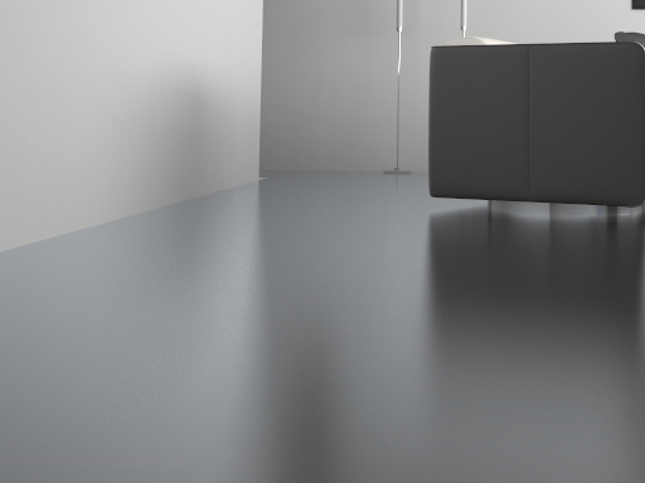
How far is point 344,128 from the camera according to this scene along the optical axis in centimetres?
791

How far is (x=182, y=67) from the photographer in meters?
4.71

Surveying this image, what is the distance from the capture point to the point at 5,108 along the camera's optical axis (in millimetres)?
2952

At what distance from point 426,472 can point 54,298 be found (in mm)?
1248

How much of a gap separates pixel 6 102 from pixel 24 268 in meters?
0.52

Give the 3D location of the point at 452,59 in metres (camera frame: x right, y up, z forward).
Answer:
(0.52, 0.72, 4.39)

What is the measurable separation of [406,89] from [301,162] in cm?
91

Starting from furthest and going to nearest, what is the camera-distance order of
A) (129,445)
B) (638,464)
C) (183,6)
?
(183,6) > (129,445) > (638,464)

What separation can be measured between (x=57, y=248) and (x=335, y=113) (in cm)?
497

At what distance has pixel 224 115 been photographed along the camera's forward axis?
5595mm

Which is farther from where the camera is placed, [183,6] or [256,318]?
[183,6]

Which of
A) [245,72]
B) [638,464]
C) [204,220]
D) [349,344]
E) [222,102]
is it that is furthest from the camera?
[245,72]

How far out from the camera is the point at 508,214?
14.1 ft

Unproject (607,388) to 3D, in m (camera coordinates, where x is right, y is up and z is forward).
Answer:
(0.38, -0.19, 1.51)

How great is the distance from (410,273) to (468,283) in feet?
0.64

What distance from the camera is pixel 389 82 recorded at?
25.7ft

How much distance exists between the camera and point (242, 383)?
155 centimetres

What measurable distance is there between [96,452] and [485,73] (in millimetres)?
3314

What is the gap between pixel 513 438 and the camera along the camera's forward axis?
128 cm

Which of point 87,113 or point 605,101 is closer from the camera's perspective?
point 87,113

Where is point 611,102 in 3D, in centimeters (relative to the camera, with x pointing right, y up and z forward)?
(108, 51, 406)

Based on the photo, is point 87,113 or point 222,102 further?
point 222,102

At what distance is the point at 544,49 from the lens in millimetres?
4184
